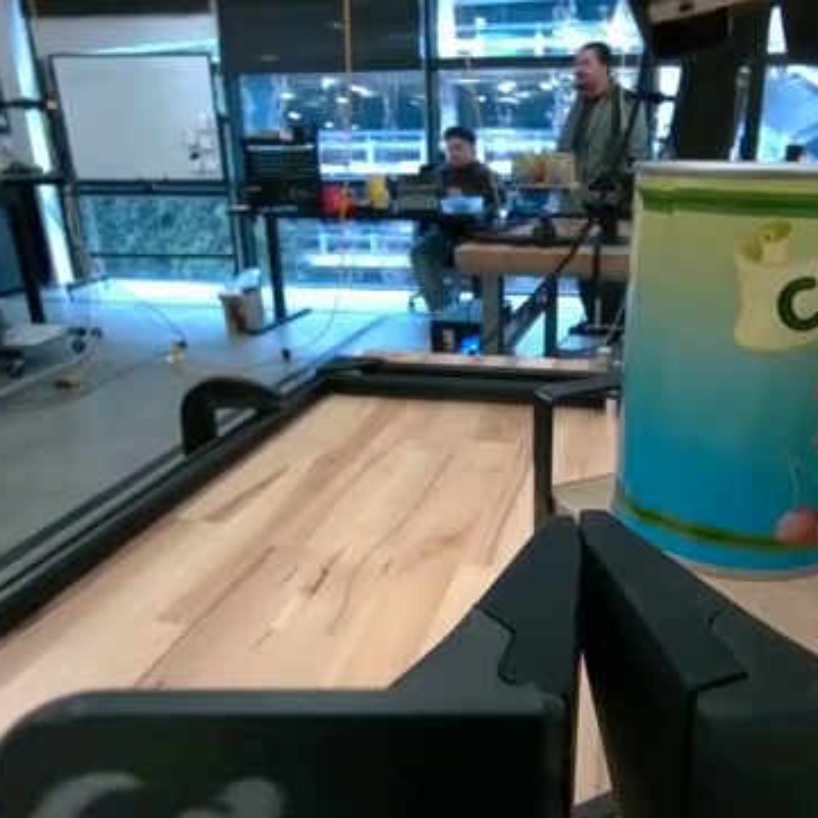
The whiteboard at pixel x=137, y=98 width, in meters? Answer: Probably around 1.050 m.
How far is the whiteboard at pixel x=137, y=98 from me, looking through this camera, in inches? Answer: Roughly 191.1 in.
